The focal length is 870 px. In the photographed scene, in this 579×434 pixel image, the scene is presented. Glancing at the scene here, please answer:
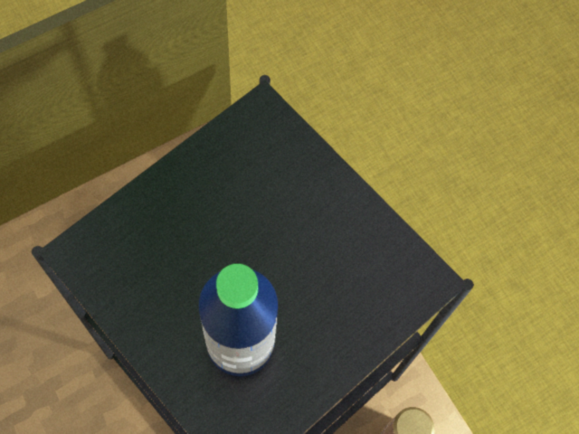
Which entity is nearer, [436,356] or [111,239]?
[111,239]

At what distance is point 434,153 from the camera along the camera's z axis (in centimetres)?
245.5

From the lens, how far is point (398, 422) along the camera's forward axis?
43.83 inches

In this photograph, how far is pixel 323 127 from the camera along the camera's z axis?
2.470m

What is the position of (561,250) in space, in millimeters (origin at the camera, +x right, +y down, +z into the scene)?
(731, 91, 2363)

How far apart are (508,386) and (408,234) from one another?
4.910 ft

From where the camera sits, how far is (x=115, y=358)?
1.249m

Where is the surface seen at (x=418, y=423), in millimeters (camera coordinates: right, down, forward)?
(164, 263, 1114)

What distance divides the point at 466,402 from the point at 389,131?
0.776 m

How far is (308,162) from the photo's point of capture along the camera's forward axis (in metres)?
0.878

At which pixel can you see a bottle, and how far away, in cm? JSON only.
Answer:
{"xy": [239, 319], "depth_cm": 65.6}

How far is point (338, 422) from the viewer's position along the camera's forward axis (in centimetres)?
122.9

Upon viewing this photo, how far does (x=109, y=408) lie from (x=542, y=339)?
137.9cm

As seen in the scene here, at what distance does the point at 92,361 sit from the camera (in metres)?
1.260

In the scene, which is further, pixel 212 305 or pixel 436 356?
pixel 436 356

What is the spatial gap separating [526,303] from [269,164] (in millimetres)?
1592

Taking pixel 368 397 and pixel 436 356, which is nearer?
pixel 368 397

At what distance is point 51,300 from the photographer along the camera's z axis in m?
1.290
